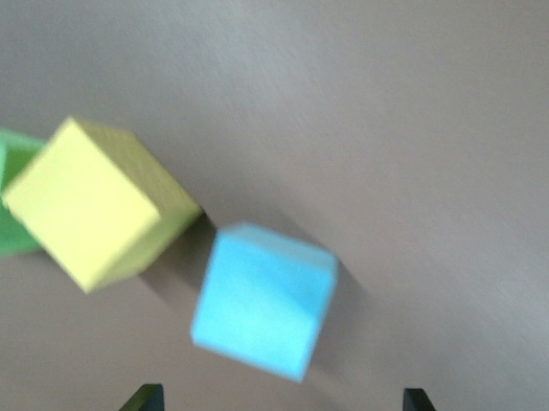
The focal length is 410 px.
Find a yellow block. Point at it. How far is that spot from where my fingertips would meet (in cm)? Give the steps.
Where the fingertips would meet: pixel (284, 408), depth ~ 16.4 cm
Yellow block: pixel (93, 198), depth ~ 20.1 cm
Ahead = object depth - fingertip depth = 20.1 - 16.4 = 3.7 cm
Right of the fingertips ~ -9.8 cm
Down from the fingertips ~ -9.1 cm
Straight-line distance = sqrt(ahead**2 + right**2 + down**2) = sqrt(3.7**2 + (-9.8)**2 + (-9.1)**2) = 13.9 cm
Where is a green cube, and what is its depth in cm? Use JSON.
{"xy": [0, 151], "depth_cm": 20.4}
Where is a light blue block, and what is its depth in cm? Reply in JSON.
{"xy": [270, 282], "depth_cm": 20.3}
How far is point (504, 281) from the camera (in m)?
0.252
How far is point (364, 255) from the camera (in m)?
0.256
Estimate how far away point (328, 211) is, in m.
0.253
